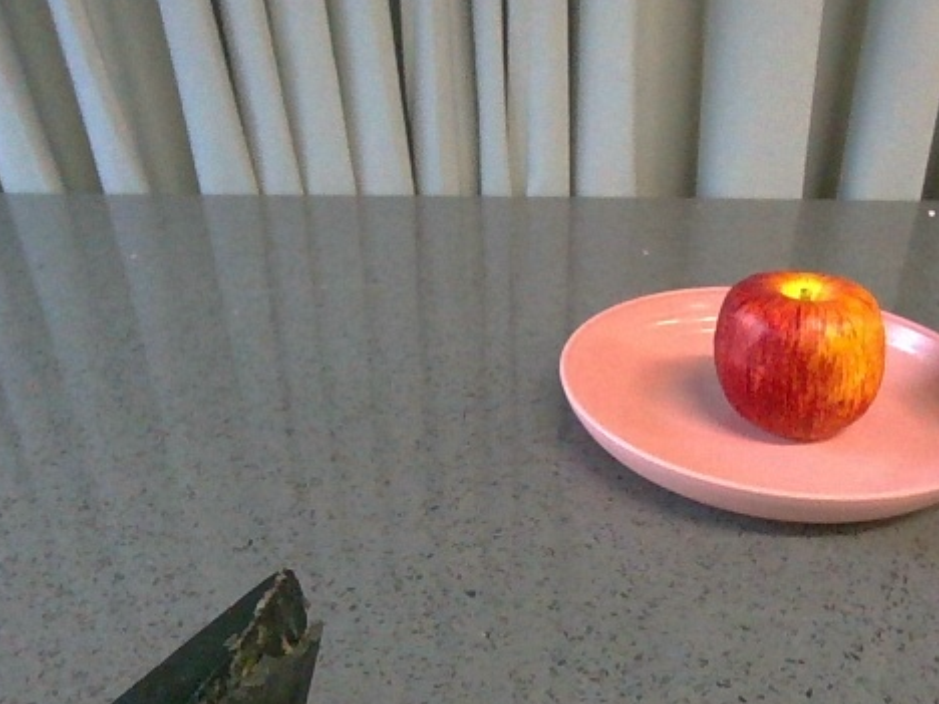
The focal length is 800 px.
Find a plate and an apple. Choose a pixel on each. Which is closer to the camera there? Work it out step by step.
Plate: at (657, 392), depth ≈ 38.2 cm
Apple: at (797, 354), depth ≈ 31.2 cm
Comparison: 31.2 < 38.2
Answer: apple
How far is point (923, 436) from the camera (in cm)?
34.8
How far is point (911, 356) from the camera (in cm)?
38.9
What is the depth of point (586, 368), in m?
0.37
